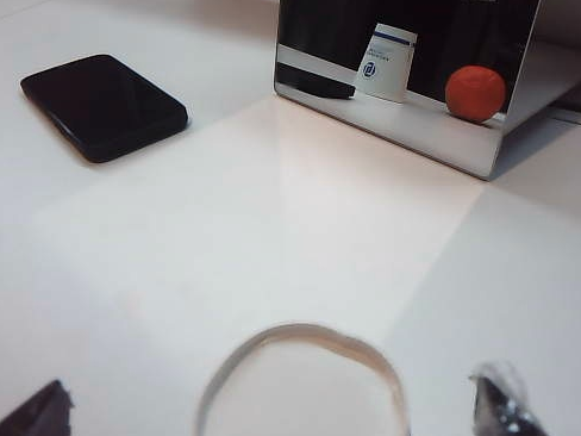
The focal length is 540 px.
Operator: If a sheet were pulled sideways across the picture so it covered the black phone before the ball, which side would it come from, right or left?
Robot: left
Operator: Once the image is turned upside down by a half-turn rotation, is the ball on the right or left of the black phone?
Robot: left
